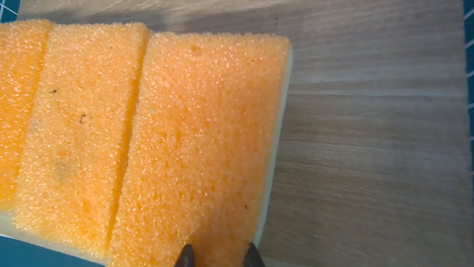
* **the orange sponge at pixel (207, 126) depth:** 0.098 m
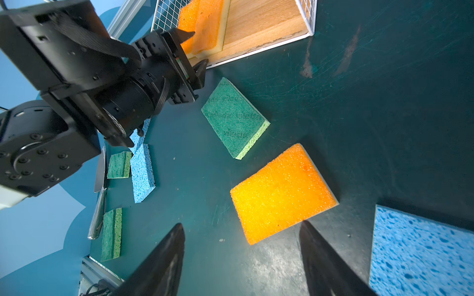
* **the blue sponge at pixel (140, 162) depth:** 0.429 m
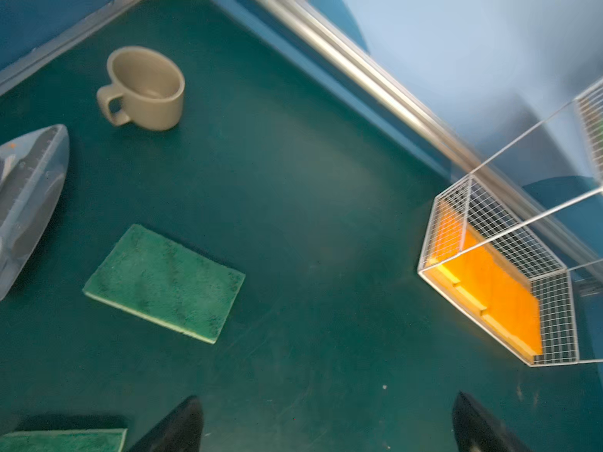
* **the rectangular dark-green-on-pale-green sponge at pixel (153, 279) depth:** 0.244 m
